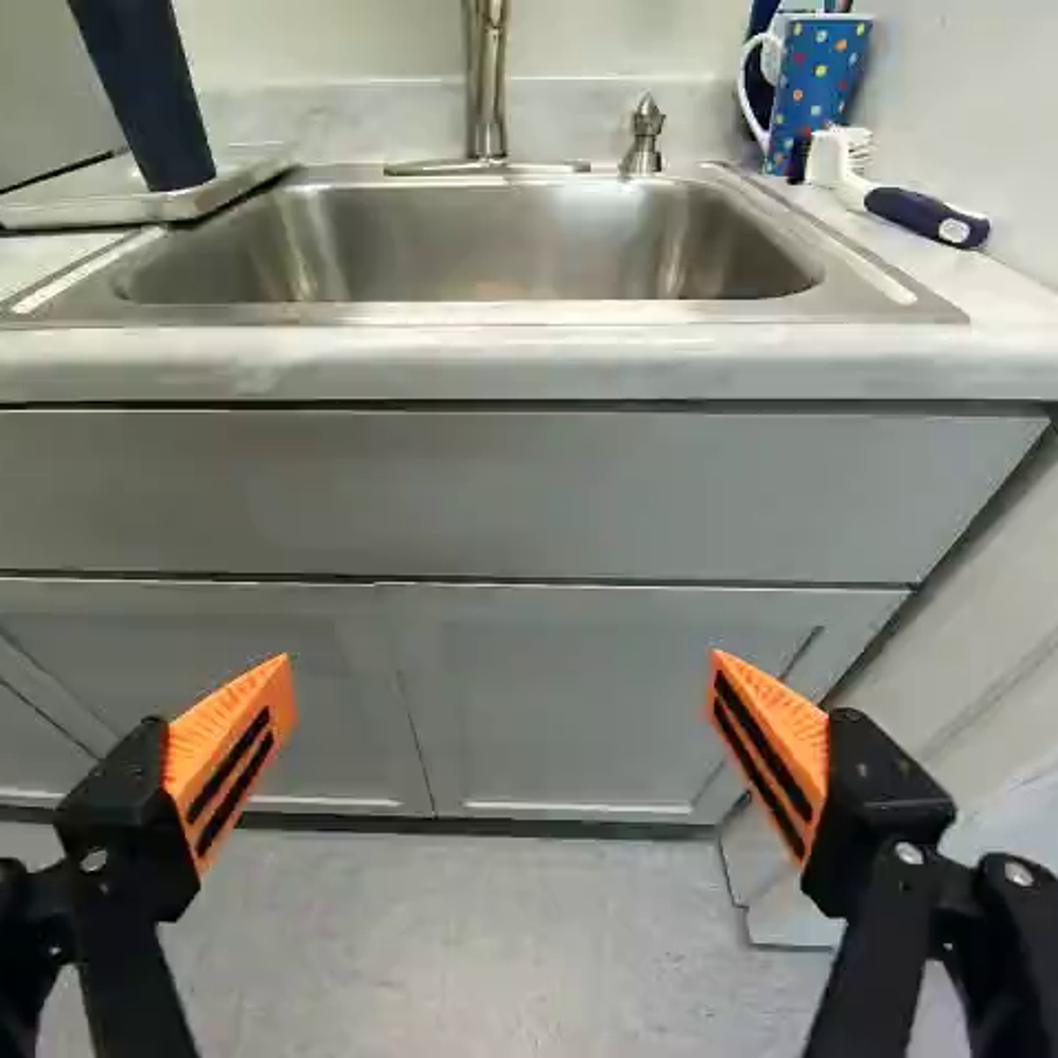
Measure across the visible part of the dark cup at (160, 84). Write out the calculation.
Real size ≈ 7.4 cm
Edge pixels: (111, 101), (188, 75)
Size in the image = √((188 - 111)² + (101 - 75)²) = 81 px
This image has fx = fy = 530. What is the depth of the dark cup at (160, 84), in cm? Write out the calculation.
Depth = focal length · real size / size in the image = 530 · 7.4 / 81 = 48.4 cm
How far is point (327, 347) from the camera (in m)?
0.307
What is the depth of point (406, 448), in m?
0.347
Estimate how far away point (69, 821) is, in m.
0.101
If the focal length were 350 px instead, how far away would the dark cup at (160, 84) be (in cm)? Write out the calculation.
Depth = focal length · real size / size in the image = 350 · 7.4 / 81 = 32.0 cm
